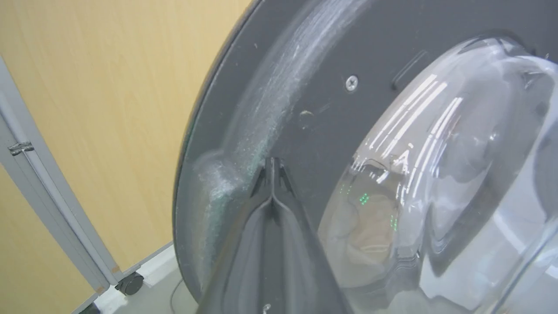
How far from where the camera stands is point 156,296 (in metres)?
0.625

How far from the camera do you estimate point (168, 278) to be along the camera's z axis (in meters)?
0.674
